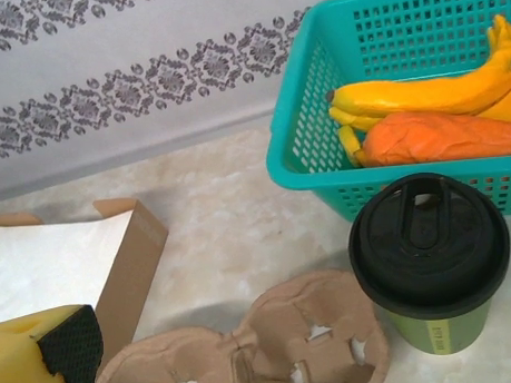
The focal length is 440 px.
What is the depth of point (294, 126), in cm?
36.9
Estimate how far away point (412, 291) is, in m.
0.220
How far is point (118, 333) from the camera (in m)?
0.373
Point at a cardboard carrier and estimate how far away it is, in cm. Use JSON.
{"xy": [248, 364], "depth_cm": 30.8}
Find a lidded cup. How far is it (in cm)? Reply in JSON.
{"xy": [429, 257], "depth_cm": 22.8}
